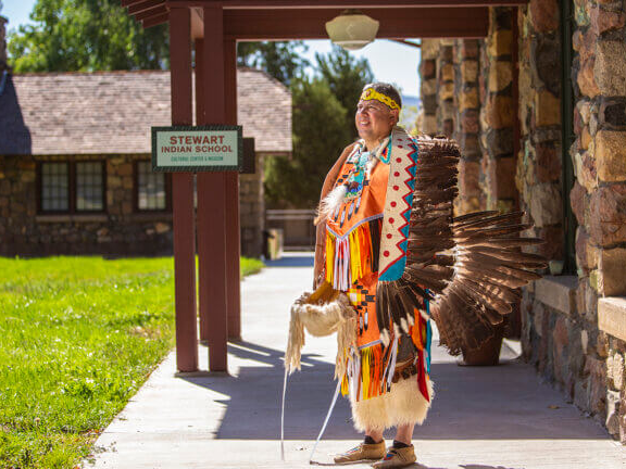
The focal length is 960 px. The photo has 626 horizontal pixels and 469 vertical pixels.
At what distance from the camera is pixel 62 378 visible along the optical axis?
7.18 m

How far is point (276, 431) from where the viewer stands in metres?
5.78

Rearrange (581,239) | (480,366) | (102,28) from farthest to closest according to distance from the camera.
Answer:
1. (102,28)
2. (480,366)
3. (581,239)

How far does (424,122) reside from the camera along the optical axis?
1389cm

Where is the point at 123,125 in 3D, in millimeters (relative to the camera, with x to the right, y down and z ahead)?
(-4744, -2735, 24298)

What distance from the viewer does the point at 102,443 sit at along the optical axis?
18.2ft

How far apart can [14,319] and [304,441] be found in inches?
224

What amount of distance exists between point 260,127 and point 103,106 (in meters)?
4.59

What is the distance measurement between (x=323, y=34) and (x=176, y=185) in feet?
8.66

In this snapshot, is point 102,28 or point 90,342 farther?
point 102,28

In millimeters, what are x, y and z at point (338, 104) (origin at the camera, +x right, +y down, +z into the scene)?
(964, -4896, 36241)

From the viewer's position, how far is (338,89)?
38.2 meters

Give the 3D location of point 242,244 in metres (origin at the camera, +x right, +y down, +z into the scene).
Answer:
(-1.73, 0.26, 23.87)

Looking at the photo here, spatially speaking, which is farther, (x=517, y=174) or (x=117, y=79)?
(x=117, y=79)

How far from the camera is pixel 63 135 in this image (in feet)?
79.6

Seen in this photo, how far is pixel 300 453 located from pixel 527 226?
174cm

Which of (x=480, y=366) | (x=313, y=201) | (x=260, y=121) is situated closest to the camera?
(x=480, y=366)

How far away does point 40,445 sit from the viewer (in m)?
5.36

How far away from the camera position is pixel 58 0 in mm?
47215

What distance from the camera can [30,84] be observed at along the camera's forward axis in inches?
1044

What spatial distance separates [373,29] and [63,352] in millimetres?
3920

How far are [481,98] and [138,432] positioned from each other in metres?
5.31

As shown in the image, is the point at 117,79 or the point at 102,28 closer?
the point at 117,79
